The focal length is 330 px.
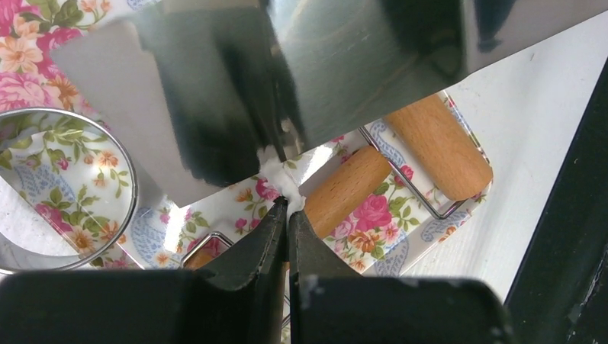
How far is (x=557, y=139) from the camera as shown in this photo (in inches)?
9.21

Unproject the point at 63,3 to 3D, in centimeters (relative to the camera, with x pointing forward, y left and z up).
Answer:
(16.6, 12.3, 8.6)

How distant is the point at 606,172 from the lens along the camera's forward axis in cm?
24.4

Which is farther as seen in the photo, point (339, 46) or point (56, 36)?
point (56, 36)

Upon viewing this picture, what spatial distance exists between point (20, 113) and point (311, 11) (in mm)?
138

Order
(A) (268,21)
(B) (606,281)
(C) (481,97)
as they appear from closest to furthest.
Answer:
(A) (268,21) → (C) (481,97) → (B) (606,281)

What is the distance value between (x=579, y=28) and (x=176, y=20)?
0.268 metres

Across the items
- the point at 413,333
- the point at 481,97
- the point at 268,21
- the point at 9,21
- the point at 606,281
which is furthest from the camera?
the point at 606,281

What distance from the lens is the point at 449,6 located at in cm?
11.4

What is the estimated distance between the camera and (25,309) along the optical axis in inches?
1.20

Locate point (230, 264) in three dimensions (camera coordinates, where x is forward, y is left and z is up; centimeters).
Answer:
(8.0, 1.8, -2.3)

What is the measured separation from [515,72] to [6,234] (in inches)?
12.67

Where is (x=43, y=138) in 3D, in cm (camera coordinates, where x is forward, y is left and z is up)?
(17.1, 13.7, 1.8)

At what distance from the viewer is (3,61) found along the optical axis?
0.164 m

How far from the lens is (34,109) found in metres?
0.148

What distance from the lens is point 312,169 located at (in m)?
0.199

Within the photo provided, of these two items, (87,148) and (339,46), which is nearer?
(339,46)

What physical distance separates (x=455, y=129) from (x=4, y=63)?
239mm

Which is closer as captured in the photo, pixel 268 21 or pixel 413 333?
pixel 413 333

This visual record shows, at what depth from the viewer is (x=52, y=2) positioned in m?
0.165

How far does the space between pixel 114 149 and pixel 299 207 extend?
0.112m

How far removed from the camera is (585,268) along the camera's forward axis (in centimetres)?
24.9

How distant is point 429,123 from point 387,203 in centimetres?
5.8
